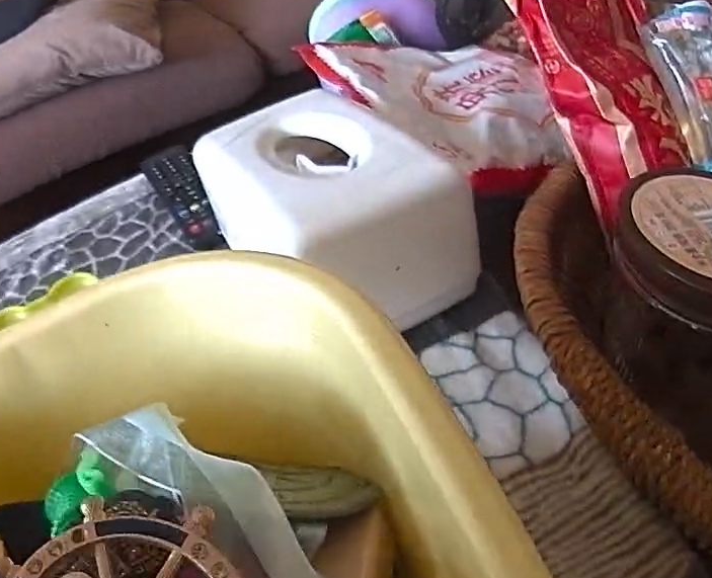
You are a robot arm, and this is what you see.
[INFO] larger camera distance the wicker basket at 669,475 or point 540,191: point 540,191
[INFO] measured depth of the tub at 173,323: 19.8 cm
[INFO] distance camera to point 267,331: 19.2 cm
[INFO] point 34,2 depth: 98.3 cm
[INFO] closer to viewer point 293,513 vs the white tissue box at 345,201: point 293,513
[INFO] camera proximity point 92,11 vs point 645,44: point 645,44
